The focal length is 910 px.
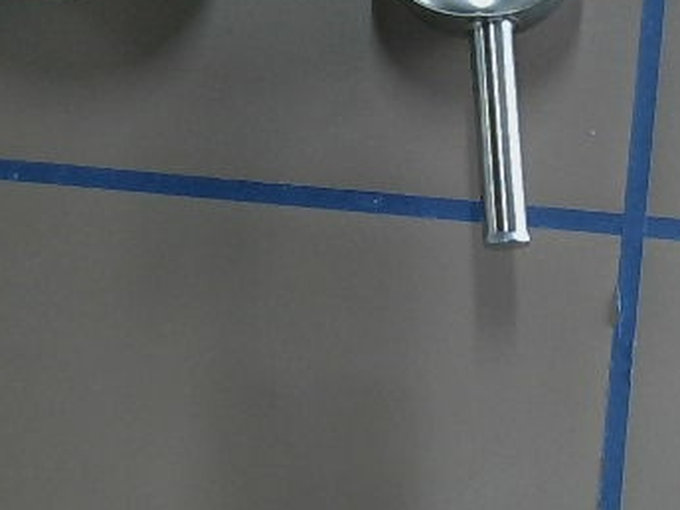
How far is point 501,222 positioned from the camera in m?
0.357

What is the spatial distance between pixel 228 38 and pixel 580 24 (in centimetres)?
16.4

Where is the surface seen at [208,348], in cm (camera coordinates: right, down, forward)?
(-6.0, 4.3, 43.1)

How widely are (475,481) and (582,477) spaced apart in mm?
48

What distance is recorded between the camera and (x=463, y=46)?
0.421 meters

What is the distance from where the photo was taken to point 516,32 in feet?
1.289

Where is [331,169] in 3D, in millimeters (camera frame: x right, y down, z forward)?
(-4, -40, 427)

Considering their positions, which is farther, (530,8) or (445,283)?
(445,283)

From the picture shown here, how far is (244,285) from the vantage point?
430 mm

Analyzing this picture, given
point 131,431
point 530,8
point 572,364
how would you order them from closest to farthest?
point 530,8 → point 572,364 → point 131,431

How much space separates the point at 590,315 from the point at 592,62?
0.117 meters

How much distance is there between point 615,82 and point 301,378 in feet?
0.651

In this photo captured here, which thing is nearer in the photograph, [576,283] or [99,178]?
[576,283]

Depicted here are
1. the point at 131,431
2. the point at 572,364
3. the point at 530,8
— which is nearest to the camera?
the point at 530,8

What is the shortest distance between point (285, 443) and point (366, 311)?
0.231 ft

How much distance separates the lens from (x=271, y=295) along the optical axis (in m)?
0.428

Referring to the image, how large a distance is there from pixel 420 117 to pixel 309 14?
71mm

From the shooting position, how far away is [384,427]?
1.365ft

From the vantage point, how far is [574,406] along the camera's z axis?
0.403 m

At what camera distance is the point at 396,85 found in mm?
424

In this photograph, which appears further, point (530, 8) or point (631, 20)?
point (631, 20)

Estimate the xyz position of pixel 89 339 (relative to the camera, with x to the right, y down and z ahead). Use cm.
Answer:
(-11.4, 3.9, 43.9)

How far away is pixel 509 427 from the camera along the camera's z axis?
407mm
